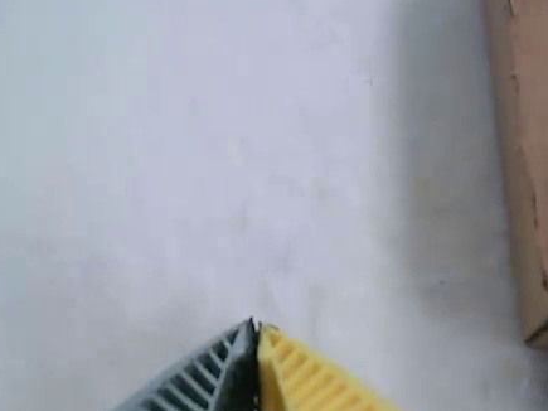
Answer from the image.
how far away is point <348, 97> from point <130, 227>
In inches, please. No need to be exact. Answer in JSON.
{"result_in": 3}
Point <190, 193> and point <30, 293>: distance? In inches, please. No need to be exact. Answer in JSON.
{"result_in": 2}
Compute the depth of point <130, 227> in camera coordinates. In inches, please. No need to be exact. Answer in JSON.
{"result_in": 7}
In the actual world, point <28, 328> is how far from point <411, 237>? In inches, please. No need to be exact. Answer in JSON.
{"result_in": 4}
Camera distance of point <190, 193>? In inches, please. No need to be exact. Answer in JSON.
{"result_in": 7}
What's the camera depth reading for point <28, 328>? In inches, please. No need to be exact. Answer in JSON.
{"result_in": 7}
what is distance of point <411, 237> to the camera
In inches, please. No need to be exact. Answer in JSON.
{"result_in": 6}
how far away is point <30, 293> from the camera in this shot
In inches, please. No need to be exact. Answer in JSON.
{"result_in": 7}
